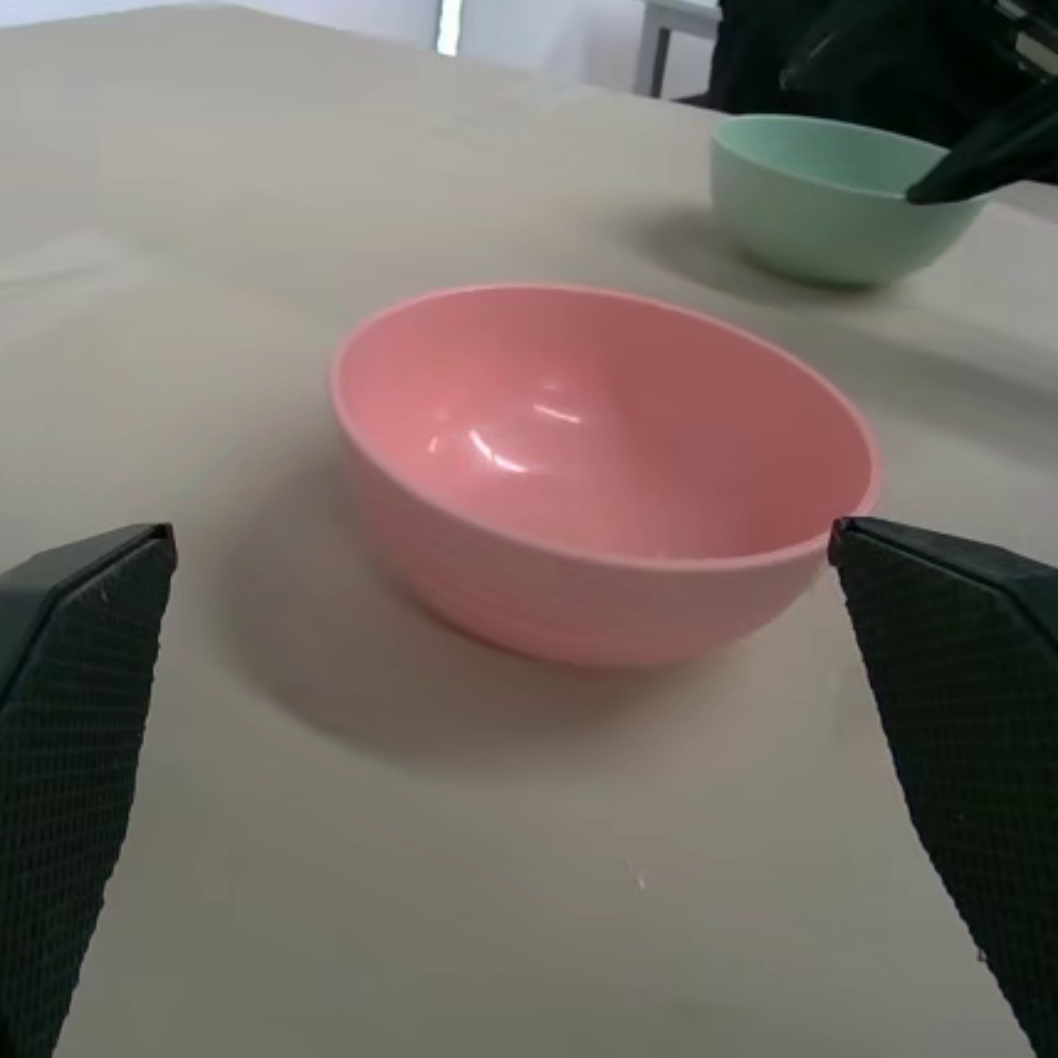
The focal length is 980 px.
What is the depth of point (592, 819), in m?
0.20
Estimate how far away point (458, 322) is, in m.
0.28
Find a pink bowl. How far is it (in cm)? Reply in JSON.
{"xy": [604, 478], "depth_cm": 28.6}
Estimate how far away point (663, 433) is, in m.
0.29
